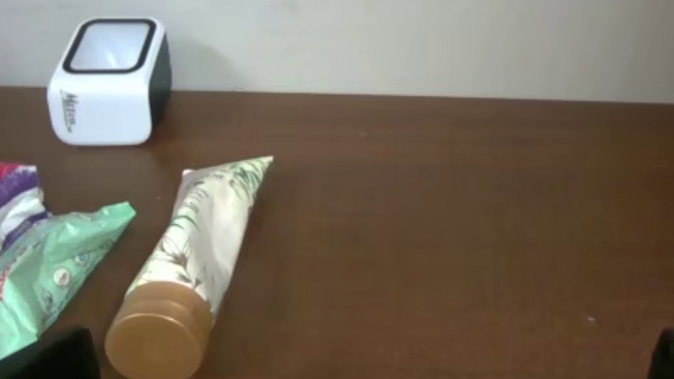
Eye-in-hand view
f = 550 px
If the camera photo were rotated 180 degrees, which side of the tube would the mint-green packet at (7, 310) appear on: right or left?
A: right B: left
A

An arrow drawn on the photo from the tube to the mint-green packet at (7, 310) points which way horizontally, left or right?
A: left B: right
A

